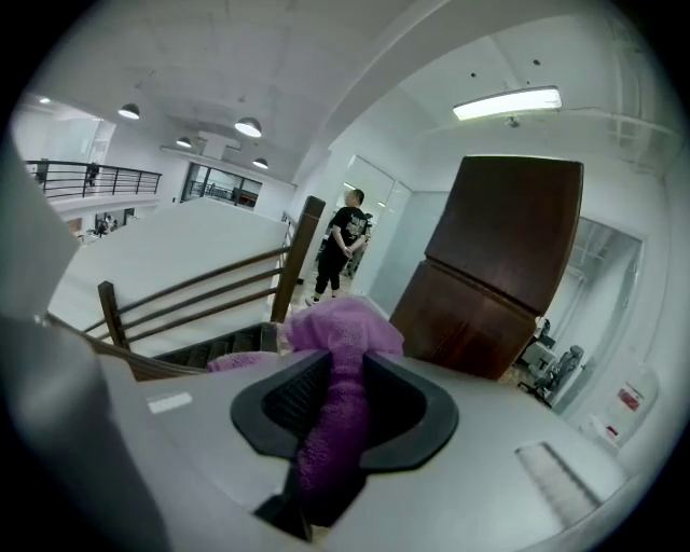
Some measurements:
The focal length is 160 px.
<question>Which has the larger distance to the camera, the spot at pixel (212,325) or the spot at pixel (429,220)?
[a] the spot at pixel (429,220) [b] the spot at pixel (212,325)</question>
<answer>a</answer>
<question>camera to the spot at pixel (373,204) distance pls
[a] 9 ft [b] 17 ft</question>
<answer>a</answer>
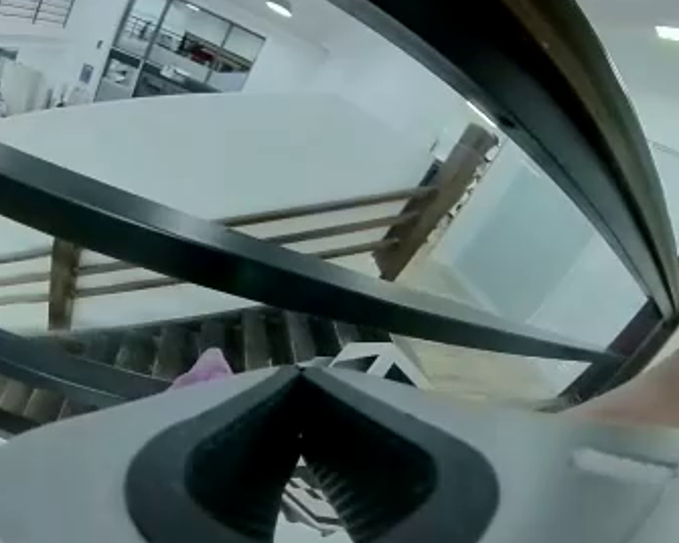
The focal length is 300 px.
<question>Which has the larger distance to the camera, the spot at pixel (564,313) or the spot at pixel (193,203)?
[a] the spot at pixel (564,313) [b] the spot at pixel (193,203)</question>
<answer>a</answer>
<question>camera to the spot at pixel (193,67) distance pls
[a] 18 ft [b] 29 ft</question>
<answer>a</answer>
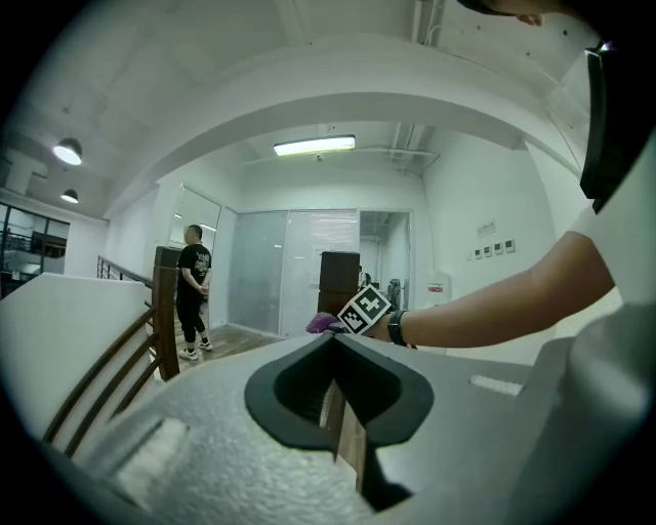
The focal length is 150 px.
<question>Which has the larger distance to the camera, the spot at pixel (323,199) or the spot at pixel (439,147)?
[a] the spot at pixel (323,199) [b] the spot at pixel (439,147)</question>
<answer>a</answer>
<question>camera to the spot at pixel (296,316) distance pls
[a] 8 ft [b] 18 ft [c] 39 ft</question>
<answer>a</answer>
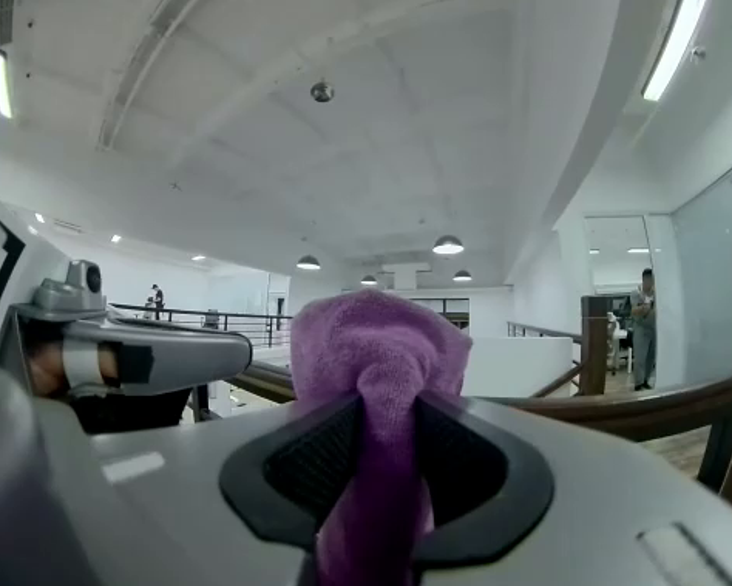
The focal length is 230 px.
<question>Which has the larger distance to the camera, the spot at pixel (561,254) or the spot at pixel (238,209)?
[a] the spot at pixel (238,209) [b] the spot at pixel (561,254)</question>
<answer>a</answer>
<question>camera to the spot at pixel (476,262) distance pls
[a] 32 ft [b] 69 ft [c] 21 ft [d] 47 ft</question>
<answer>c</answer>
